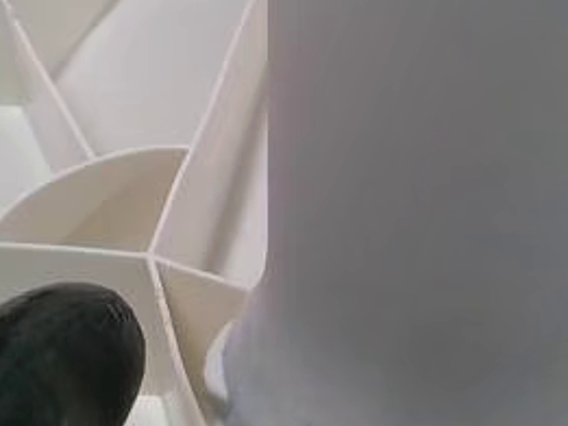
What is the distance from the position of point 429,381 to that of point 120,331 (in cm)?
4.1

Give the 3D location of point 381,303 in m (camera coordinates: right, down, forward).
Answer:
(0.007, 0.006, 0.061)

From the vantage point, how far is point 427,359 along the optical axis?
6.2 cm

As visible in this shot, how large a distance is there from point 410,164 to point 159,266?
0.256 ft

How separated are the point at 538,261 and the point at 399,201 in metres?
0.010

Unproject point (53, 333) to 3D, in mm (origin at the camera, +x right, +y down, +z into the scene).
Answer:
(-21, 11, 80)

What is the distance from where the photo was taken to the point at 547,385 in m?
0.063

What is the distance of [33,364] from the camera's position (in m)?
0.074

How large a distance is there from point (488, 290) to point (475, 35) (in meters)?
0.017

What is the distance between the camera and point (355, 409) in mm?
65

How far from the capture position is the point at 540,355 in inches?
2.45

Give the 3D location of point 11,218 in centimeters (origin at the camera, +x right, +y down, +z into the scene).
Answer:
(-4.7, 0.1, 15.4)

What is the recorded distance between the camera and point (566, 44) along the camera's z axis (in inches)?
2.06

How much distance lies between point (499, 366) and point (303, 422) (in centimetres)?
1.6

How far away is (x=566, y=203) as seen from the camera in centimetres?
5.7

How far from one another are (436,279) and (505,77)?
0.047ft

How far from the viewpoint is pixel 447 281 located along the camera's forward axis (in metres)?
0.059

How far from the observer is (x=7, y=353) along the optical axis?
0.074 metres
